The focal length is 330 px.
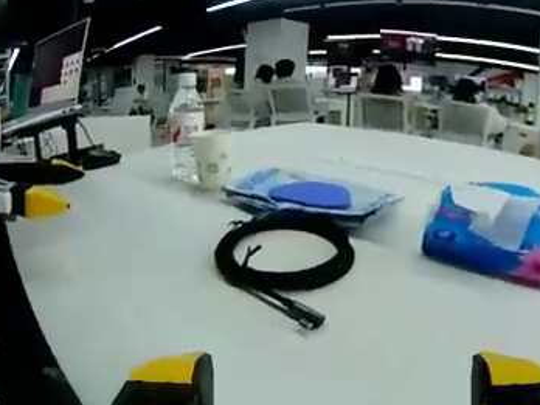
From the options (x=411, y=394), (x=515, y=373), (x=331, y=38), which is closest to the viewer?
(x=515, y=373)

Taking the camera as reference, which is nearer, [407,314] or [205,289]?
[407,314]

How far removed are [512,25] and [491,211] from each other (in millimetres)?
5690

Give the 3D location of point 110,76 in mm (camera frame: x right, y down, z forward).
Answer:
(-3022, -2278, 5205)

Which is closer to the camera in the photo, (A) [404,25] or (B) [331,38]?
(A) [404,25]

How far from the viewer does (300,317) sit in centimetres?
21.7

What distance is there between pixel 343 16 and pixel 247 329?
588.8cm

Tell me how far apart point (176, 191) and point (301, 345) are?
14.70 inches

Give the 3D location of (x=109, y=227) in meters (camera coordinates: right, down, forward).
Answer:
(-0.208, 0.030, 0.381)

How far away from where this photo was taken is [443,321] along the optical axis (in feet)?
0.65

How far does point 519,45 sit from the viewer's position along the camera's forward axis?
11.943 feet

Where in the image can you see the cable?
(283, 250)

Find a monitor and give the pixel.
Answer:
[58,67]

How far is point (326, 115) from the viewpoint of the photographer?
355.5 cm

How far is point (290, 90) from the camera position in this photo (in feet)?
10.87

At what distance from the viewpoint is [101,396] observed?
149 mm

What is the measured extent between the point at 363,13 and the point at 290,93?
9.359ft

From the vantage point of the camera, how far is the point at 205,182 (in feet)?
1.58

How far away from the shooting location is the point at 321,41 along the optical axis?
5180 millimetres
